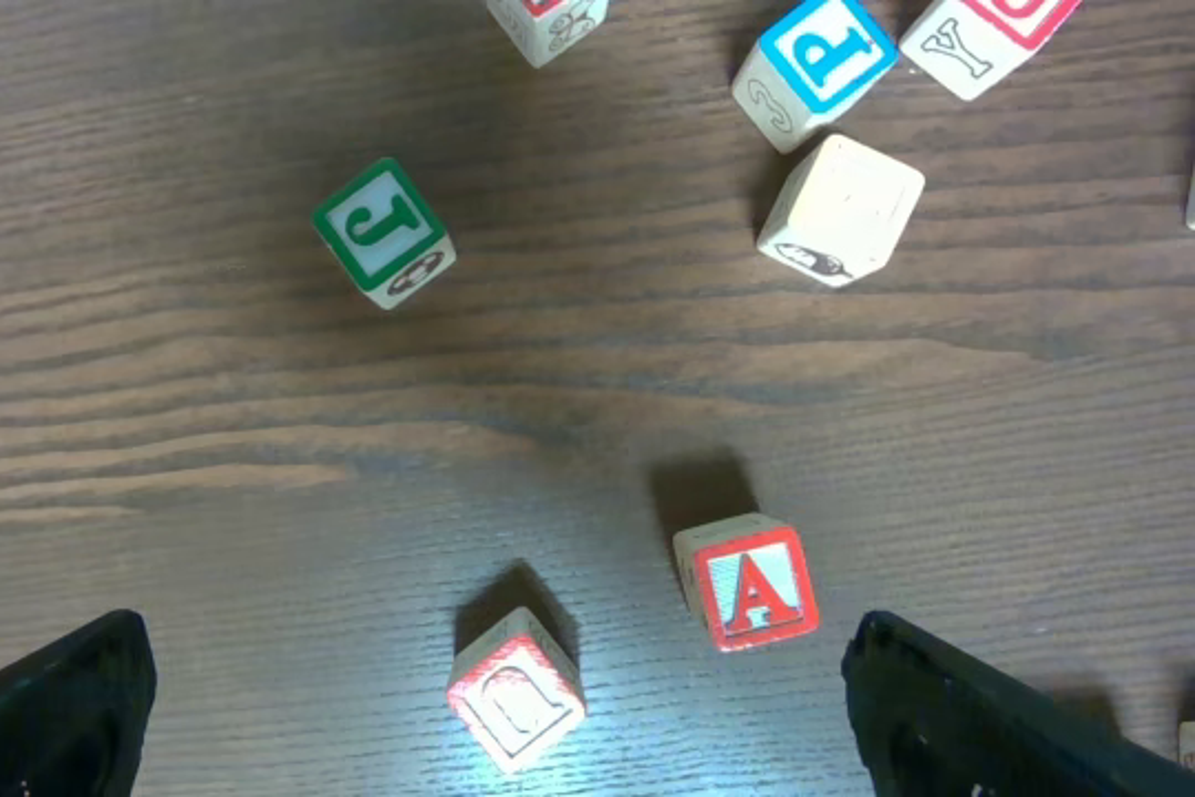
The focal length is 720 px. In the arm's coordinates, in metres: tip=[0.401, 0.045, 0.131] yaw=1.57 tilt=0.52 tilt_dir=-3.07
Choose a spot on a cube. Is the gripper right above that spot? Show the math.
Cube: at (824, 54)
Going straight down, the gripper lands at: (505, 533)
Gap right in the picture ≈ 0.090 m
Gap up in the picture ≈ 0.139 m
Picture right, in the arm's axes = (cos(yaw), sin(yaw)) = (cos(1.57), sin(1.57)) = (0.001, 1.000)
Picture up, in the arm's axes = (-sin(yaw), cos(yaw)) = (-1.000, 0.001)
Move = gap right × picture right + gap up × picture up = 0.090 × (0.001, 1.000) + 0.139 × (-1.000, 0.001) = (-0.139, 0.090) m
Goal = tip + move = (0.401, 0.045) + (-0.139, 0.090) = (0.262, 0.135) m
Length of the move = √((-0.139)² + 0.090²) = 0.166 m
Lined up (within 0.02 m)? 0.166 ≥ 0.02, so no
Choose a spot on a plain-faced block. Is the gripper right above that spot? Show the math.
Plain-faced block: at (848, 200)
Going straight down, the gripper lands at: (505, 533)
Gap right in the picture ≈ 0.096 m
Gap up in the picture ≈ 0.097 m
Picture right, in the arm's axes = (cos(yaw), sin(yaw)) = (cos(1.57), sin(1.57)) = (0.001, 1.000)
Picture up, in the arm's axes = (-sin(yaw), cos(yaw)) = (-1.000, 0.001)
Move = gap right × picture right + gap up × picture up = 0.096 × (0.001, 1.000) + 0.097 × (-1.000, 0.001) = (-0.097, 0.096) m
Goal = tip + move = (0.401, 0.045) + (-0.097, 0.096) = (0.304, 0.141) m
Length of the move = √((-0.097)² + 0.096²) = 0.136 m
Lined up (within 0.02 m)? 0.136 ≥ 0.02, so no
